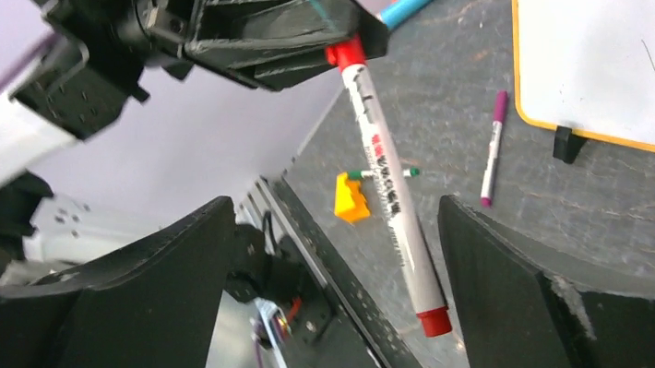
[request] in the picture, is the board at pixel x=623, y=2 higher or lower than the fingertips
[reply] higher
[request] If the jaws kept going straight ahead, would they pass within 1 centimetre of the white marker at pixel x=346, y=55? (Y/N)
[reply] N
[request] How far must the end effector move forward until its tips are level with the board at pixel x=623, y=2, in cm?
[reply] 19.1 centimetres
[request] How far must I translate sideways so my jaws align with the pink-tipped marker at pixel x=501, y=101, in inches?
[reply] right 7.4 inches
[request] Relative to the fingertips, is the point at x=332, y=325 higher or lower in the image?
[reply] lower
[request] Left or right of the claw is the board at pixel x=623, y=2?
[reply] right
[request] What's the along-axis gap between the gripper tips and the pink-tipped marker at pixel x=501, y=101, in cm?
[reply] 26.0 centimetres
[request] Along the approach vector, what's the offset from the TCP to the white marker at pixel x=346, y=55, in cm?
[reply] 4.8 centimetres
